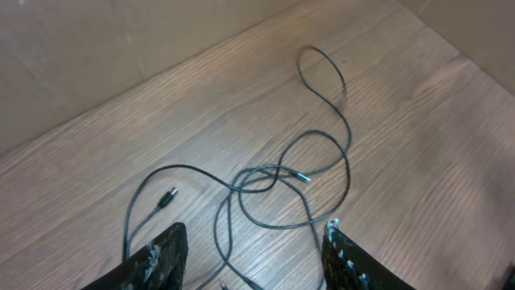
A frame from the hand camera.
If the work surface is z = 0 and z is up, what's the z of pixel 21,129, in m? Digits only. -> 0.031
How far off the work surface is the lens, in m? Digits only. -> 0.474
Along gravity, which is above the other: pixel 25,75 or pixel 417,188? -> pixel 25,75
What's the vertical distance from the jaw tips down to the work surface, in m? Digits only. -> 0.374
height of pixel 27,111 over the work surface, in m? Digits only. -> 0.061
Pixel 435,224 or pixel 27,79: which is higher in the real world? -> pixel 27,79
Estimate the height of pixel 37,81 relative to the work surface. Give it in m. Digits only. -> 0.107
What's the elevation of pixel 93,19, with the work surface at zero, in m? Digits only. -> 0.167
